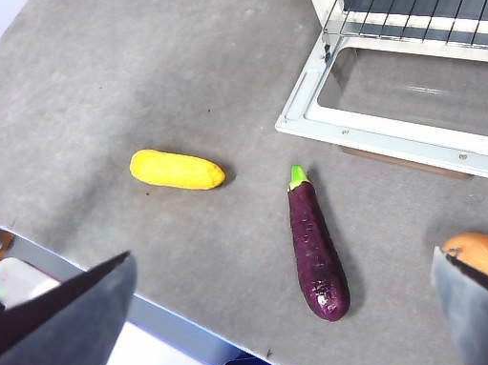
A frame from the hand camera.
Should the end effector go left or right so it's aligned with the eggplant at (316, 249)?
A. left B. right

B. right

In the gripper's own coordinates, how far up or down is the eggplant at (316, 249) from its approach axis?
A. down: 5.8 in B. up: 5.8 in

A. down: 5.8 in

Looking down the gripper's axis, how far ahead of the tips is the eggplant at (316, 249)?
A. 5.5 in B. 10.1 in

B. 10.1 in

